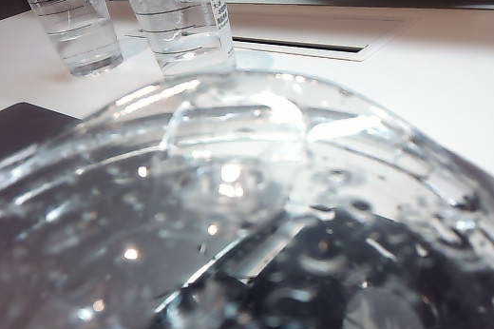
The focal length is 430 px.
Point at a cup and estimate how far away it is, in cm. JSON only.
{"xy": [73, 16], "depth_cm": 46.6}
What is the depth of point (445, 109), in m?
0.304
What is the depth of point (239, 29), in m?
0.551
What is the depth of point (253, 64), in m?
0.441
